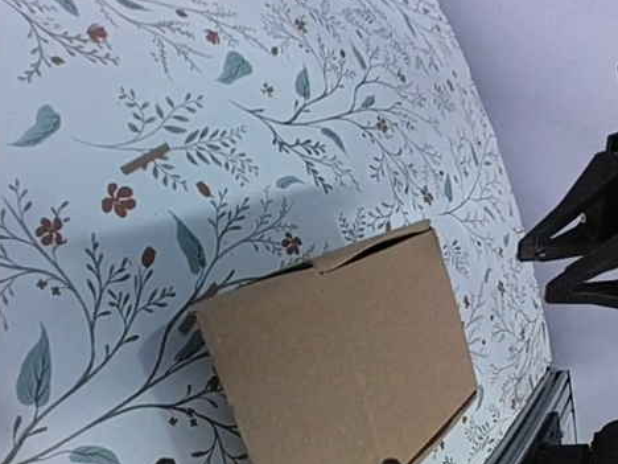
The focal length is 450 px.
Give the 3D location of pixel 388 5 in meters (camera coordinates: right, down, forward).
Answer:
(0.093, -0.256, 0.463)

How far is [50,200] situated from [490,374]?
40.5 centimetres

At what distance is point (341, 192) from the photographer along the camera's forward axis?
30.5 centimetres

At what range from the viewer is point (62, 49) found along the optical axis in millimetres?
185

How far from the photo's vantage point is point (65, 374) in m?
0.153

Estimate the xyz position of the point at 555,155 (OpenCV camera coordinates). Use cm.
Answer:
(36.6, -11.5, 59.6)

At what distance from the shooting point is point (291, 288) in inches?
6.45

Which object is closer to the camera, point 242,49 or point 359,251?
point 359,251

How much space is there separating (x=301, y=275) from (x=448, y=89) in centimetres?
42.5

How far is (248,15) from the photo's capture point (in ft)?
0.949

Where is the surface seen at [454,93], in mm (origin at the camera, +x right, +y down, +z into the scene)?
(182, -172, 523)

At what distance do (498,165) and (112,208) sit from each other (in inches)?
20.34

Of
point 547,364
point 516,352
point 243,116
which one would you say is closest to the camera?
point 243,116

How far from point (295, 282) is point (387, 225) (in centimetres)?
18.2

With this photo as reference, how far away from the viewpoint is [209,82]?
0.812 feet

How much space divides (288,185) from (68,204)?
13.4 centimetres

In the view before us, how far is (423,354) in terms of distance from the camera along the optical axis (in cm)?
21.4

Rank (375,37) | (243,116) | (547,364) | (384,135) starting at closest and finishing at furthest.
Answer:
(243,116), (384,135), (375,37), (547,364)

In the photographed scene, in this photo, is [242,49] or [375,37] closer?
[242,49]

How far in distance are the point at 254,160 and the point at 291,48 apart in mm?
110

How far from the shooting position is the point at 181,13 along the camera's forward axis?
246 mm

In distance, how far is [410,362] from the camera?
0.671ft

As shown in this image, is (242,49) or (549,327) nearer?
(242,49)
